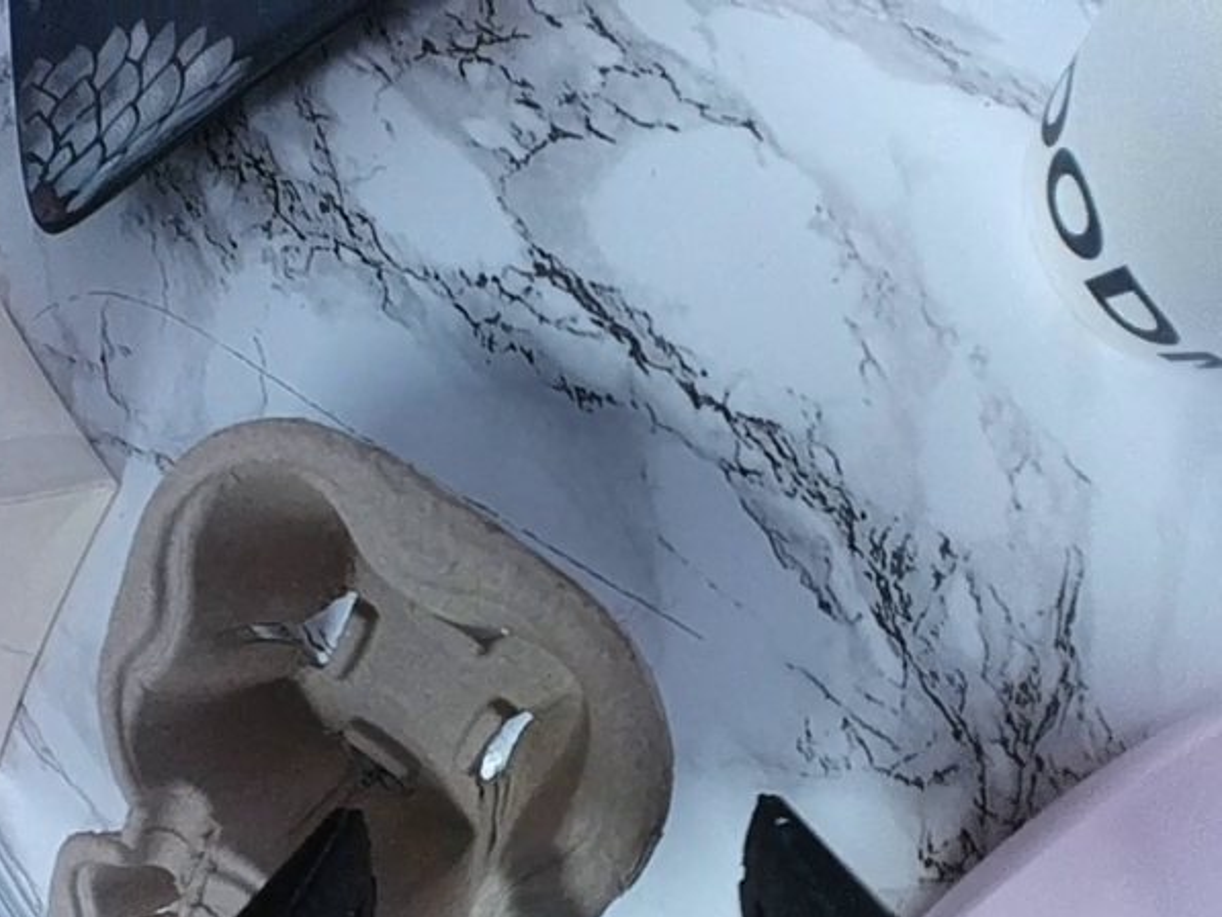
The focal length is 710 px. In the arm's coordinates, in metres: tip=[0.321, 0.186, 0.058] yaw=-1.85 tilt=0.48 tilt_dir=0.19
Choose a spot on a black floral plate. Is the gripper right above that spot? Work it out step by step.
Black floral plate: at (119, 76)
Where the gripper would land: (558, 844)
Gap right in the image ≈ -0.131 m
Gap up in the image ≈ 0.167 m
Image right, in the arm's axes = (cos(yaw), sin(yaw)) = (cos(-1.85), sin(-1.85)) = (-0.276, -0.961)
Image up, in the arm's axes = (-sin(yaw), cos(yaw)) = (0.961, -0.276)
Move = gap right × image right + gap up × image up = -0.131 × (-0.276, -0.961) + 0.167 × (0.961, -0.276) = (0.197, 0.080) m
Target = tip + move = (0.321, 0.186) + (0.197, 0.080) = (0.518, 0.266) m
Distance to move = √(0.197² + 0.080²) = 0.213 m
Lined up (within 0.02 m)? 0.213 ≥ 0.02, so no
